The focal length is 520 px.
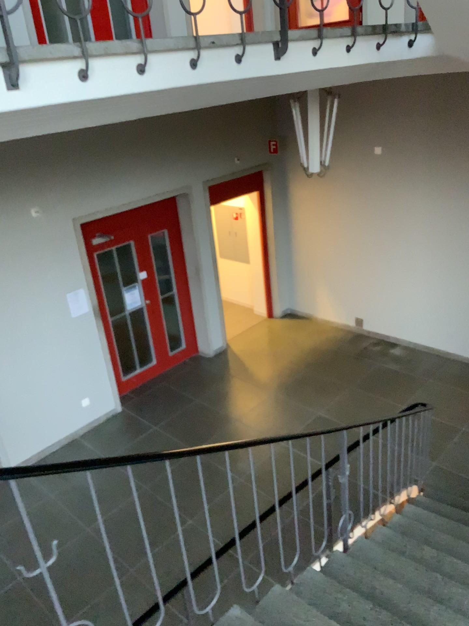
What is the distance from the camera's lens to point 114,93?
7.19 ft

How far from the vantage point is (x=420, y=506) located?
4.16 meters

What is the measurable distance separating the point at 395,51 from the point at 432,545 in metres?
3.20

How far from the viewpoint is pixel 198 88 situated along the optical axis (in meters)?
2.51

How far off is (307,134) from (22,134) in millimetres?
3145

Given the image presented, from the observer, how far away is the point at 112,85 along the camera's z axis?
2.18 meters

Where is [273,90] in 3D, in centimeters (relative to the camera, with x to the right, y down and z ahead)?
(23, -125, 304)

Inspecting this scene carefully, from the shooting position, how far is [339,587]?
2.81 metres

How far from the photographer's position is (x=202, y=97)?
8.81 feet

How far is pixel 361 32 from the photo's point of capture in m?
3.11

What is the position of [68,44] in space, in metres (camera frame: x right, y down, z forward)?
(-0.62, -0.99, 1.98)

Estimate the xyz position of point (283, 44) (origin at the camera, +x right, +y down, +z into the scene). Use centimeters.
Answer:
(26, -137, 274)

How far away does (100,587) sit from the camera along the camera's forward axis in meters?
4.08

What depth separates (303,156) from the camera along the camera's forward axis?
4.93 metres
